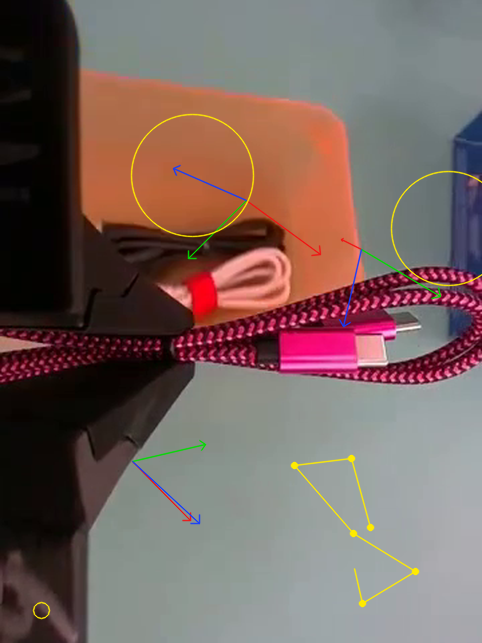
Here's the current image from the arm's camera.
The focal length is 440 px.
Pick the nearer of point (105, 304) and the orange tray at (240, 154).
point (105, 304)
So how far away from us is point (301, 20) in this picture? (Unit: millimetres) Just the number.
346
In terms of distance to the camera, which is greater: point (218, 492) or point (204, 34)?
point (204, 34)
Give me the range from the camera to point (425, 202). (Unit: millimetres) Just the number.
323
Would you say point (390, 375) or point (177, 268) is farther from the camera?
point (177, 268)
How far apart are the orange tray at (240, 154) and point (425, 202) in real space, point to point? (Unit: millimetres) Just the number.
154
